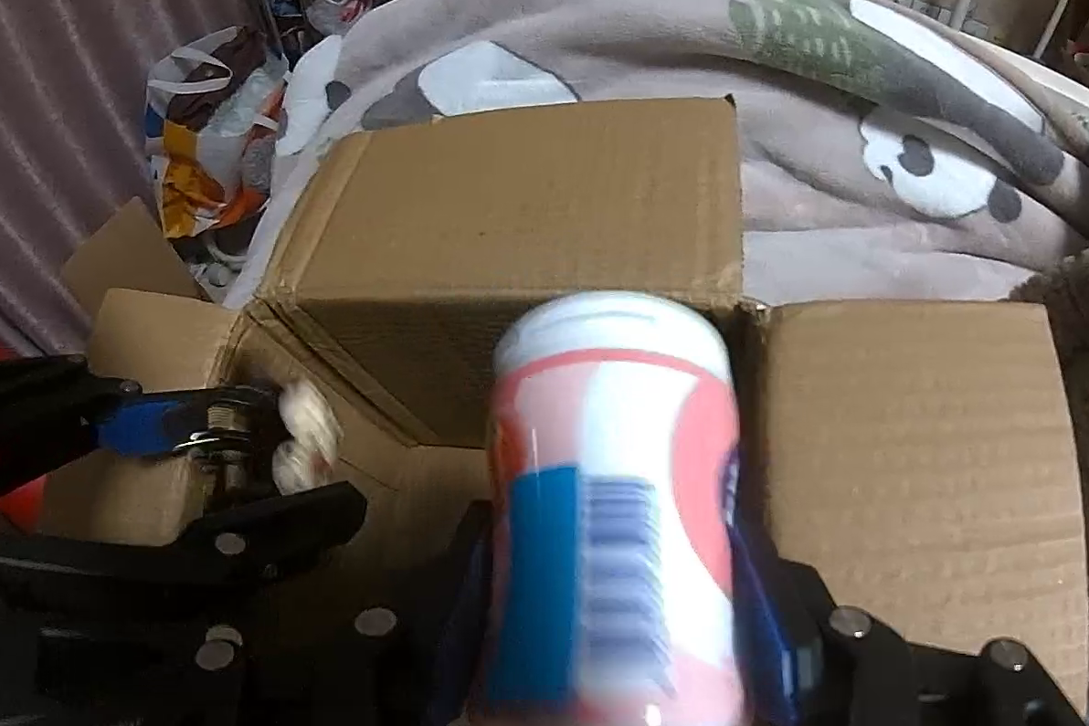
Q1. How far are the barcode at (617,538) and the open cardboard box at (524,220) from each other?
A1. Approx. 112 mm.

Q2. Set the gripper width for the barcode: how wide is it?
A2. Approx. 12 mm.

Q3. how far away is the barcode from the camera in this shot
A3. Approx. 82 mm.

Q4. At what distance from the camera does the panda-print blanket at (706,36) appear?
A4. Approx. 377 mm.

Q5. camera to the open cardboard box distance pls
A5. Approx. 166 mm.

